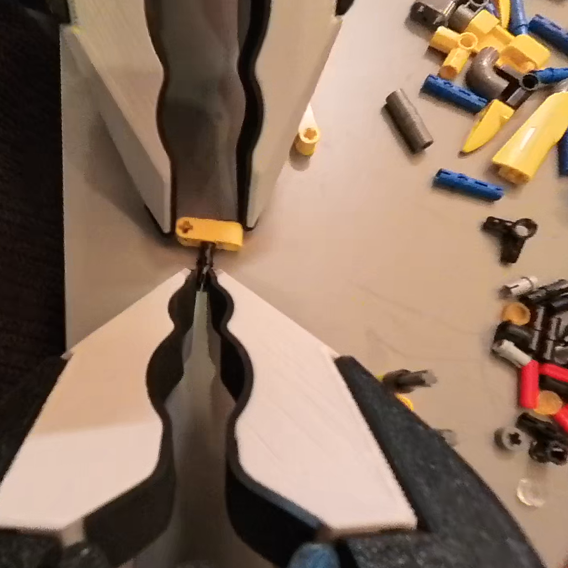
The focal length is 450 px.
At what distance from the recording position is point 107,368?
87 mm

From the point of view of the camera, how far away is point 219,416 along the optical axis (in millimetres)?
142

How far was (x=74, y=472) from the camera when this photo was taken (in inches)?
2.54

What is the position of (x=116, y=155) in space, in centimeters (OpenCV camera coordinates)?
(-6.3, -4.8, 16.2)

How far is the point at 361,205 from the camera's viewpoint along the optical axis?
0.571 ft

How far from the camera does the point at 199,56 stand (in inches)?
7.11

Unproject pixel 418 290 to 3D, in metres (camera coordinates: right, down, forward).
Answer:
(0.046, 0.003, 0.168)

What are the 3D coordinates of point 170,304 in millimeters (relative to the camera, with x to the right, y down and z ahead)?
(-30, 5, 111)

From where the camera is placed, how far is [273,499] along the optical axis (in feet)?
0.218

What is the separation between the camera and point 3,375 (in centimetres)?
14.1

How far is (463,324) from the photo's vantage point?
16.7cm

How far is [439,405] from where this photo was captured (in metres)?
0.157
